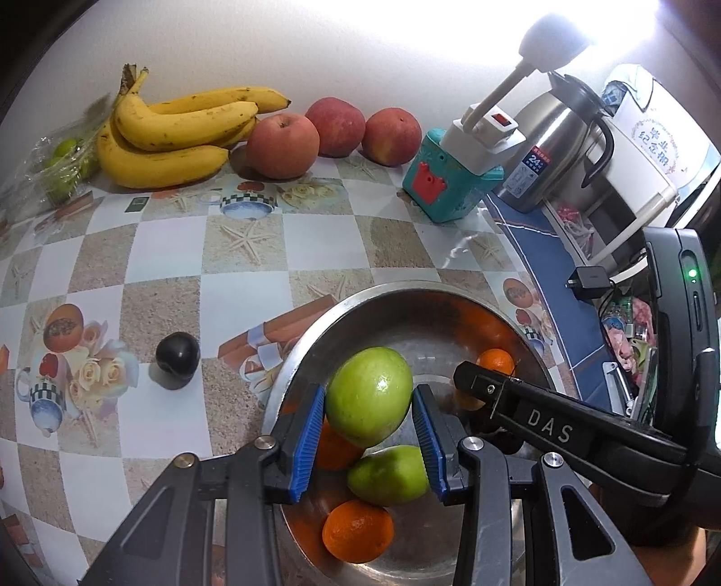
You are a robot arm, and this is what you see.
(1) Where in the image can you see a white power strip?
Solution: (485,140)
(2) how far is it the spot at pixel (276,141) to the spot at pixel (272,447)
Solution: Straight line: 24 cm.
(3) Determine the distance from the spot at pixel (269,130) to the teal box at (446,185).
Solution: They're about 18 cm apart.
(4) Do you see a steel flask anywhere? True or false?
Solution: True
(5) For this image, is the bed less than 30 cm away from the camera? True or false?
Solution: The camera can't see the bed from here.
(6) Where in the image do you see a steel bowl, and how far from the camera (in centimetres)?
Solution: (361,302), 17 cm
